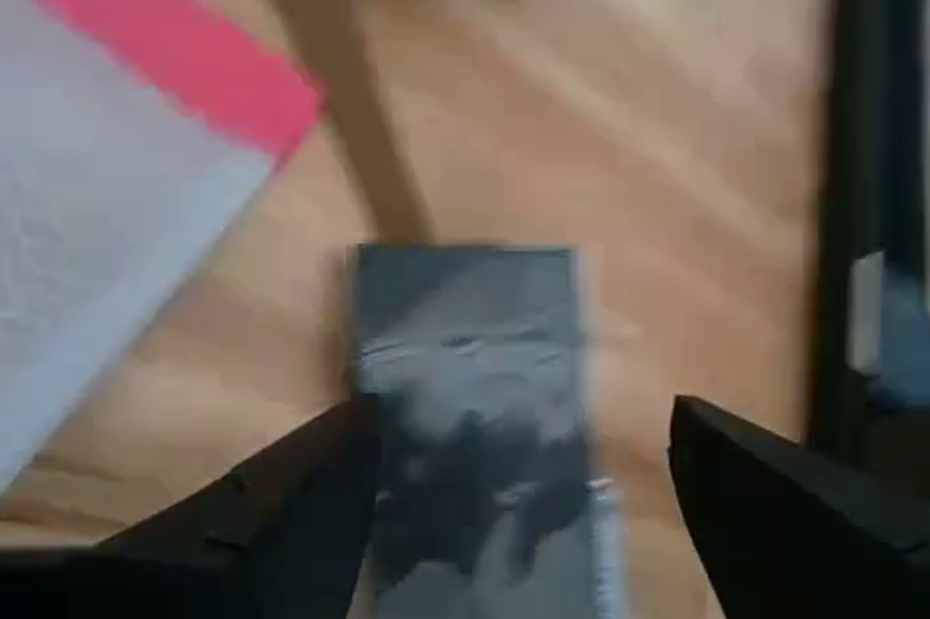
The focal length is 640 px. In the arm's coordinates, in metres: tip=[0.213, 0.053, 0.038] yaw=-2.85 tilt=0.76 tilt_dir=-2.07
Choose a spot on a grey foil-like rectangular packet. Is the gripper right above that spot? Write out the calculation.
Grey foil-like rectangular packet: pixel (472, 413)
Spot straight below the gripper: (413, 415)
Gap right in the image ~ 0.014 m
Gap up in the image ~ 0.000 m
Image right, in the arm's axes = (cos(yaw), sin(yaw)) = (cos(-2.85), sin(-2.85)) = (-0.958, -0.287)
Image up, in the arm's axes = (-sin(yaw), cos(yaw)) = (0.287, -0.958)
Move = gap right * image right + gap up * image up = 0.014 * (-0.958, -0.287) + 0.000 * (0.287, -0.958) = (-0.013, -0.004) m
Target = tip + move = (0.213, 0.053) + (-0.013, -0.004) = (0.200, 0.049) m
Distance to move = sqrt((-0.013)**2 + (-0.004)**2) = 0.014 m
Lined up (within 0.02 m)? 0.014 < 0.02, so yes
